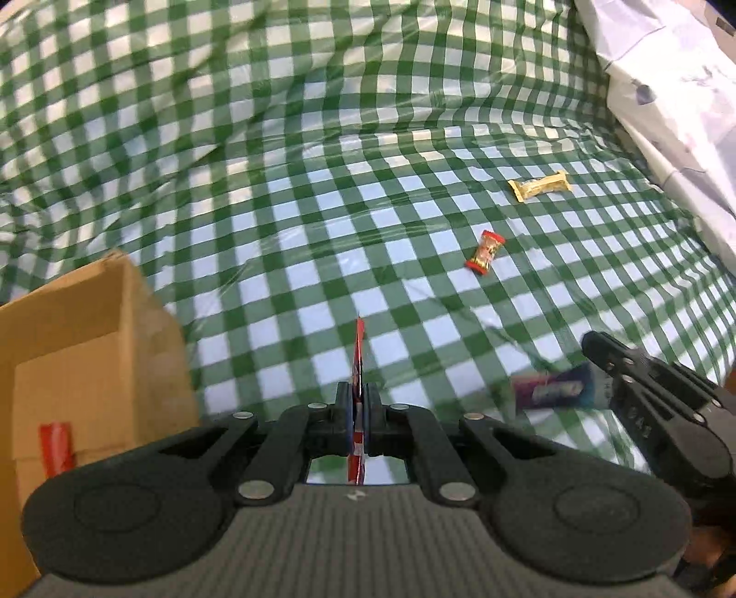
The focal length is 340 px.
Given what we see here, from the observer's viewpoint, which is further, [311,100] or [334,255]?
[311,100]

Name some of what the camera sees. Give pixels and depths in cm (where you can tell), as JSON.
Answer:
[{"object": "yellow bar", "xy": [539, 186], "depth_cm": 44.8}, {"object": "thin red snack packet", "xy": [359, 354]}, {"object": "green checked cloth", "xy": [285, 221], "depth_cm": 42.8}, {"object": "small red candy", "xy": [485, 250], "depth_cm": 39.9}, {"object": "open cardboard box", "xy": [92, 340], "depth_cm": 30.6}]

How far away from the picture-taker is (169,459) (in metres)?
0.062

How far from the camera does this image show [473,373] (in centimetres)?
32.7

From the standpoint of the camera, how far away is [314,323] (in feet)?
1.169

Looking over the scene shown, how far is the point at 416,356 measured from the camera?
337 millimetres

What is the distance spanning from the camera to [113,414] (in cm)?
26.7

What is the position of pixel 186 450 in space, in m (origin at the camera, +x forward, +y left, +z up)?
(0.072, 0.043, -0.036)

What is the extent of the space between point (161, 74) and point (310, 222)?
12.36 inches

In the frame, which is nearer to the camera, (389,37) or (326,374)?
(326,374)

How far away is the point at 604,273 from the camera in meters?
0.394

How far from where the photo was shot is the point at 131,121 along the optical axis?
0.355 metres

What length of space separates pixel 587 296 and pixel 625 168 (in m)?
0.393

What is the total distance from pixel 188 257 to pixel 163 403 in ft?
0.740

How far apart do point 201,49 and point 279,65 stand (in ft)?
0.383

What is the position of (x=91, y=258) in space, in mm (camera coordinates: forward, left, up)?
(390, 397, 73)

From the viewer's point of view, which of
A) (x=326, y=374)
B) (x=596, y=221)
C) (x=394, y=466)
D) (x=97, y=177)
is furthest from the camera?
(x=596, y=221)

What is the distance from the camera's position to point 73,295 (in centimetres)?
24.5
